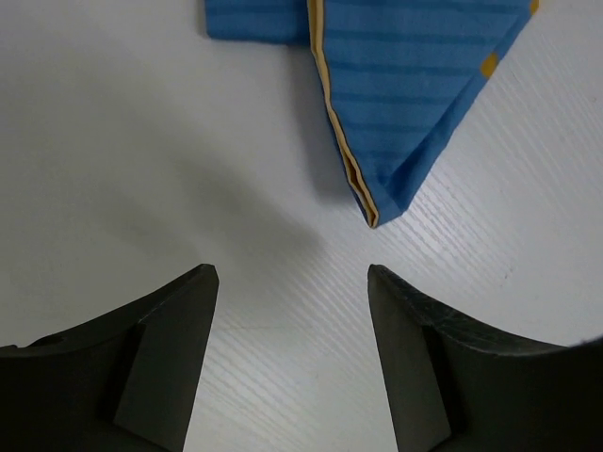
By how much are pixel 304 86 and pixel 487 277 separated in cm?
13.6

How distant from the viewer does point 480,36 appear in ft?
0.47

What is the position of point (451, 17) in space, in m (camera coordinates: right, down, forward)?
(0.056, -0.081, 0.139)

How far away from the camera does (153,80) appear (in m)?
0.15

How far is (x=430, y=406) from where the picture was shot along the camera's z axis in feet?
0.26

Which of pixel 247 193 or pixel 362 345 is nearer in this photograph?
pixel 247 193

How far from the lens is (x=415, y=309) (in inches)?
3.72

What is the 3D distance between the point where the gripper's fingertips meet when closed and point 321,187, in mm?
44

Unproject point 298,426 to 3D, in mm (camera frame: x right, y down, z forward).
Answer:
(-3, 105, 198)

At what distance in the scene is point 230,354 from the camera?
18.1 cm

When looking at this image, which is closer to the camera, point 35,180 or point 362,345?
point 35,180

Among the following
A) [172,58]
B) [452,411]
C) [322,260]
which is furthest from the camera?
[322,260]

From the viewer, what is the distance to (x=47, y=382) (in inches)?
2.09

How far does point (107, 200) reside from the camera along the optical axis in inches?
6.09

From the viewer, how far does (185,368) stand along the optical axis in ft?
0.37

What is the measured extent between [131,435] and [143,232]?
0.323 feet

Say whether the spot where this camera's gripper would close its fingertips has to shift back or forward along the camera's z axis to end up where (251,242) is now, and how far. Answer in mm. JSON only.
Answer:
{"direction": "forward", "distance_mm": 20}

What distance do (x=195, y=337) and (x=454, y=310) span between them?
0.08m

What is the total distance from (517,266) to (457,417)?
0.520 ft

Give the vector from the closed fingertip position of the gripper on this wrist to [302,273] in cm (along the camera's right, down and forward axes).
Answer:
(0.5, 0.4, 2.8)

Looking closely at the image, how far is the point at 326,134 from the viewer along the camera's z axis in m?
0.16

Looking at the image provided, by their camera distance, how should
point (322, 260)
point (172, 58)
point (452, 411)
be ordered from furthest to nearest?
point (322, 260), point (172, 58), point (452, 411)

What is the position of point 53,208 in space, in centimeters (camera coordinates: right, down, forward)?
(-10.4, -0.9, 15.2)

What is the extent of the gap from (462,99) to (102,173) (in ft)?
0.52

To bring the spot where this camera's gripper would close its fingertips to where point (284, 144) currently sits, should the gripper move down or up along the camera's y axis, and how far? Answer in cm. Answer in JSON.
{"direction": "up", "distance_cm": 5.4}

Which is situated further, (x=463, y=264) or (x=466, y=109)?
(x=463, y=264)

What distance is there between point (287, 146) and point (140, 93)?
63 mm
